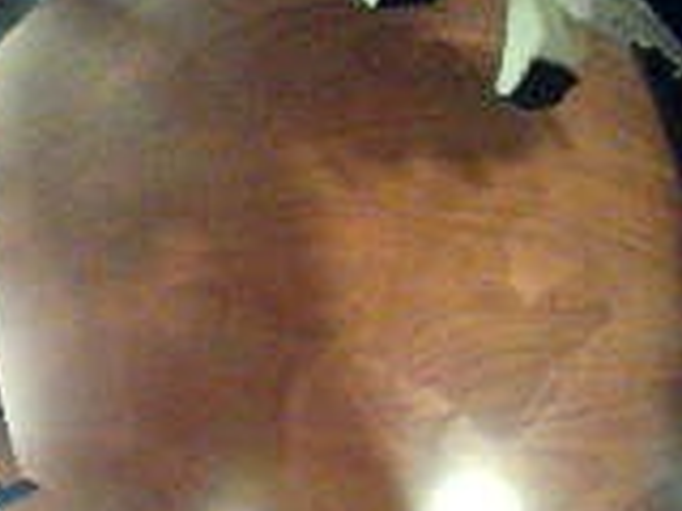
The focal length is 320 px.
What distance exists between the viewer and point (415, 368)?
0.531ft

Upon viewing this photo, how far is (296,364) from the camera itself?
6.60 inches

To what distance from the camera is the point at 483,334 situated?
0.161m

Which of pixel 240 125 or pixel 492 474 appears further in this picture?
pixel 240 125

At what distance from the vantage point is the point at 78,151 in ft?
0.668

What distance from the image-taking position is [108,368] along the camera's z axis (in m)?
0.181

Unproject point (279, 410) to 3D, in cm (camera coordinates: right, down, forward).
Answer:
(-3.1, 8.7, 16.5)

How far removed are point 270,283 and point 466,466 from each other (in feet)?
0.484

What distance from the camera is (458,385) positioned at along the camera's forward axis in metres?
0.159

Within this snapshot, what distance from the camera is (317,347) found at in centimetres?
16.8

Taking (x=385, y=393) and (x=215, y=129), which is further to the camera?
(x=215, y=129)

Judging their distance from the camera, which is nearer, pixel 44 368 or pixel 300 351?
pixel 300 351

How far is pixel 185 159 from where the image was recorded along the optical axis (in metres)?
0.189

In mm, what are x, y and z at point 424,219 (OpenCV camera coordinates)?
(41, -19, 170)

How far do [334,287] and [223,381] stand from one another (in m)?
0.086

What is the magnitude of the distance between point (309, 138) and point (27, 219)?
9.99 inches

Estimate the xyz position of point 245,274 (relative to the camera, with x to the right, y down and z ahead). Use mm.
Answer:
(-52, 9, 176)

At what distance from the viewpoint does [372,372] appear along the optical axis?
163 mm

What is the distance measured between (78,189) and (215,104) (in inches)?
4.93

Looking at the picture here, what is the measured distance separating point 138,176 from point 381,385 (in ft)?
0.655

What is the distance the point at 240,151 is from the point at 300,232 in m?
0.060
